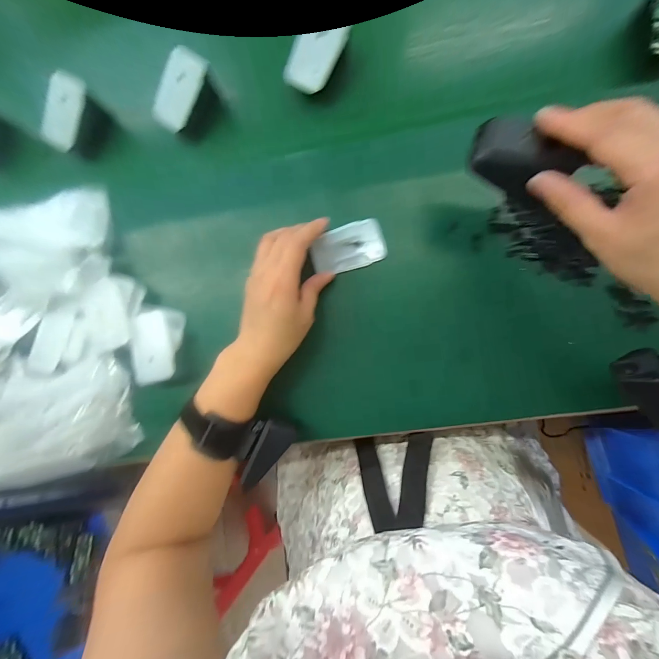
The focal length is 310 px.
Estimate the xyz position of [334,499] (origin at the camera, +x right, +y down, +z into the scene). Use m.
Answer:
(0.005, 0.185, 0.336)

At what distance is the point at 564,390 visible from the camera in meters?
0.342

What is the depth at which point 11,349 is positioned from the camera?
0.314 meters

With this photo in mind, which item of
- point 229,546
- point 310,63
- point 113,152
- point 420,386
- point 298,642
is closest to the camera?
point 298,642

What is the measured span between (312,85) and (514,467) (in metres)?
0.449

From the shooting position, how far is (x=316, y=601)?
0.187m

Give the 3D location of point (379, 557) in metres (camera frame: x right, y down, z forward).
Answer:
(0.032, 0.148, 0.200)

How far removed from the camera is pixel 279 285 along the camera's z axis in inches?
10.07

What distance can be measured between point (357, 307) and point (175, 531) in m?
0.335

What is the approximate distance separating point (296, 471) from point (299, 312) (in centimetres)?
26.4

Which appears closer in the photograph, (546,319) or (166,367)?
(166,367)

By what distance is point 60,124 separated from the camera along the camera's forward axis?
1.030 feet

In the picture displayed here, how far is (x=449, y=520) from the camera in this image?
277mm

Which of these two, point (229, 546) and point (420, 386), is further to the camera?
point (229, 546)

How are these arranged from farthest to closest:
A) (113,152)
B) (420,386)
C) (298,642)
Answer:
(420,386) → (113,152) → (298,642)

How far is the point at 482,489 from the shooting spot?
11.77 inches

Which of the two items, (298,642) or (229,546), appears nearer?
(298,642)

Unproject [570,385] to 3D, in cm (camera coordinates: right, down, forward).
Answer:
(26.3, 6.1, 33.7)

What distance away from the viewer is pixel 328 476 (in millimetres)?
362

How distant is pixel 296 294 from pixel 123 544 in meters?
0.233

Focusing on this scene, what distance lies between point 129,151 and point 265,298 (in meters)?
0.264

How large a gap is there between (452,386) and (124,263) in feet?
1.403

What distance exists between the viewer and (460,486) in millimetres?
299
